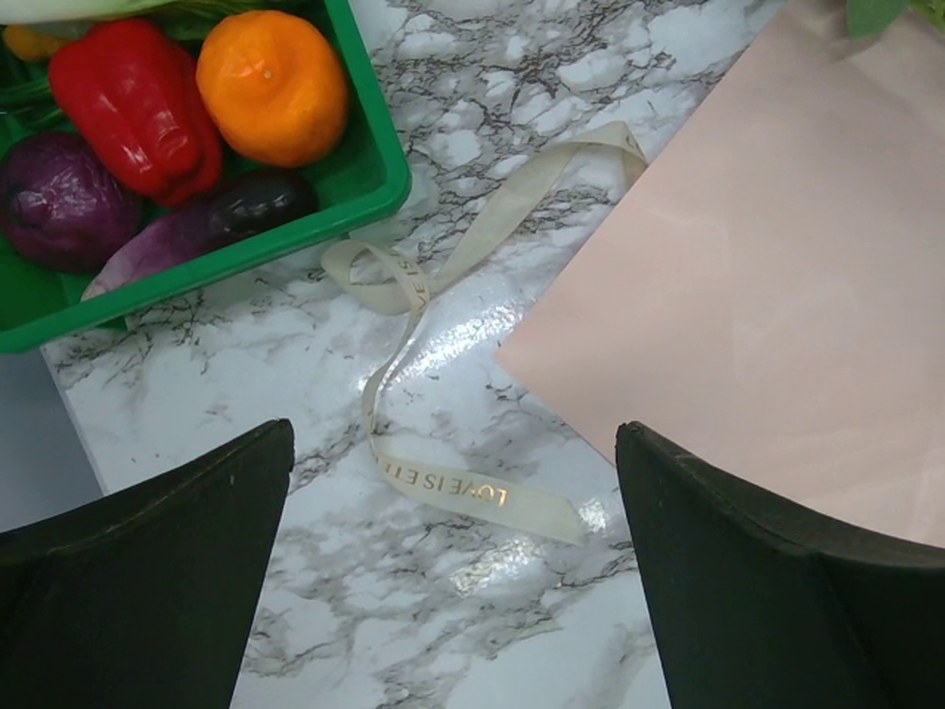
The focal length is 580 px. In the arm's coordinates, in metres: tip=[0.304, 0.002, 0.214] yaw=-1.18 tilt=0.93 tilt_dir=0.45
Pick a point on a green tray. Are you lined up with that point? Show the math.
Green tray: at (362, 180)
Spot straight below the gripper: (489, 411)
Gap right in the image ~ -0.076 m
Gap up in the image ~ 0.138 m
Image right, in the arm's axes = (cos(yaw), sin(yaw)) = (cos(-1.18), sin(-1.18)) = (0.381, -0.925)
Image up, in the arm's axes = (-sin(yaw), cos(yaw)) = (0.925, 0.381)
Move = gap right * image right + gap up * image up = -0.076 * (0.381, -0.925) + 0.138 * (0.925, 0.381) = (0.099, 0.123) m
Goal = tip + move = (0.304, 0.002) + (0.099, 0.123) = (0.403, 0.125) m
Distance to move = sqrt(0.099**2 + 0.123**2) = 0.158 m
Lined up (within 0.02 m)? 0.158 >= 0.02, so no
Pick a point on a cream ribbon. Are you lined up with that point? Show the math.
Cream ribbon: at (470, 494)
Spot straight below the gripper: (489, 411)
Gap right in the image ~ -0.011 m
Gap up in the image ~ -0.048 m
Image right, in the arm's axes = (cos(yaw), sin(yaw)) = (cos(-1.18), sin(-1.18)) = (0.381, -0.925)
Image up, in the arm's axes = (-sin(yaw), cos(yaw)) = (0.925, 0.381)
Move = gap right * image right + gap up * image up = -0.011 * (0.381, -0.925) + (-0.048) * (0.925, 0.381) = (-0.049, -0.008) m
Goal = tip + move = (0.304, 0.002) + (-0.049, -0.008) = (0.255, -0.006) m
Distance to move = sqrt((-0.049)**2 + (-0.008)**2) = 0.050 m
Lined up (within 0.02 m)? 0.050 >= 0.02, so no
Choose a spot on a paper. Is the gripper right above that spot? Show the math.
Paper: at (749, 310)
Spot straight below the gripper: (489, 411)
Gap right in the image ~ 0.153 m
Gap up in the image ~ 0.058 m
Image right, in the arm's axes = (cos(yaw), sin(yaw)) = (cos(-1.18), sin(-1.18)) = (0.381, -0.925)
Image up, in the arm's axes = (-sin(yaw), cos(yaw)) = (0.925, 0.381)
Move = gap right * image right + gap up * image up = 0.153 * (0.381, -0.925) + 0.058 * (0.925, 0.381) = (0.112, -0.119) m
Goal = tip + move = (0.304, 0.002) + (0.112, -0.119) = (0.416, -0.117) m
Distance to move = sqrt(0.112**2 + (-0.119)**2) = 0.163 m
Lined up (within 0.02 m)? 0.163 >= 0.02, so no
